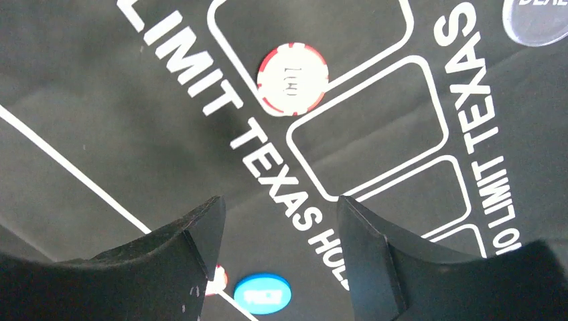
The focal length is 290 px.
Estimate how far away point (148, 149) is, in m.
0.181
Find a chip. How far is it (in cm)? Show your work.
Location: (293, 79)
Edge pixels: (276, 111), (309, 46)
Size in the image = sqrt((309 - 276)^2 + (111 - 46)^2) = 73 px
True size ≈ 4.1 cm
Distance from the camera = focal length * true size / size in the image = 290 * 4.1 / 73 = 16.3 cm
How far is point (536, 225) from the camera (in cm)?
24.7
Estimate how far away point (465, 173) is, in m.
0.212
